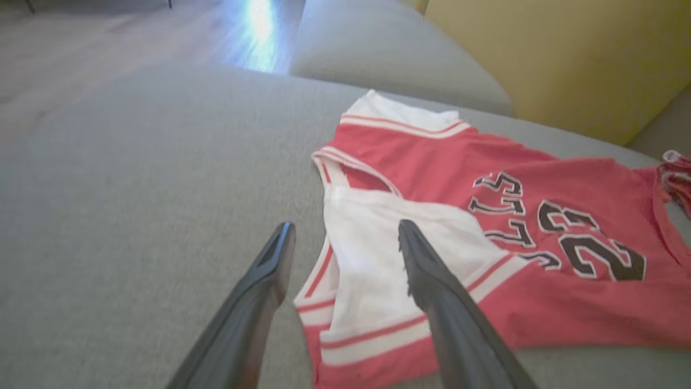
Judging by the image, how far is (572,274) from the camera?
0.205m

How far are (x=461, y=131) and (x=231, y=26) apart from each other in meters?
1.907

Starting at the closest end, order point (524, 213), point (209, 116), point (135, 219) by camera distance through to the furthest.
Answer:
point (135, 219) → point (524, 213) → point (209, 116)

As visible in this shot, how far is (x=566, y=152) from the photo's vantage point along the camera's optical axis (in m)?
0.377

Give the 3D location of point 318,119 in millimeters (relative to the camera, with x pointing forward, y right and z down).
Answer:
(308, -32, -102)

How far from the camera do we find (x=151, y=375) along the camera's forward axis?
13.0cm

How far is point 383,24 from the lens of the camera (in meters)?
0.825

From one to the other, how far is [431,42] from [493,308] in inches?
33.73

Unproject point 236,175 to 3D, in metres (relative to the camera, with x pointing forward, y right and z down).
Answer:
(0.224, -0.093, -0.026)

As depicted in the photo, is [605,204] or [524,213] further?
[605,204]

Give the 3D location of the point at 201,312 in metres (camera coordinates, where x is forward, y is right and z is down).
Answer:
(0.153, -0.084, 0.063)

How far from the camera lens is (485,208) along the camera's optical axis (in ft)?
0.803

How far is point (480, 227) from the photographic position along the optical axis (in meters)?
0.213

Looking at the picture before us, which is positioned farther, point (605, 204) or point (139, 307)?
point (605, 204)

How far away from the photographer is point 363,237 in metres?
0.194

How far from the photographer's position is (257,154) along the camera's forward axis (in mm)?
246

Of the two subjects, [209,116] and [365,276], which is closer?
[365,276]

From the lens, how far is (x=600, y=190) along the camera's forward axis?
301mm

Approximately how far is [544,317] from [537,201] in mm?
130

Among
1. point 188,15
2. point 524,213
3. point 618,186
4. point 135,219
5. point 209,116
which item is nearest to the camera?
point 135,219

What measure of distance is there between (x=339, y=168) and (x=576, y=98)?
66.3 centimetres

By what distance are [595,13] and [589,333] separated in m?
0.688

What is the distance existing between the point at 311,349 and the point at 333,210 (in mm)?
98
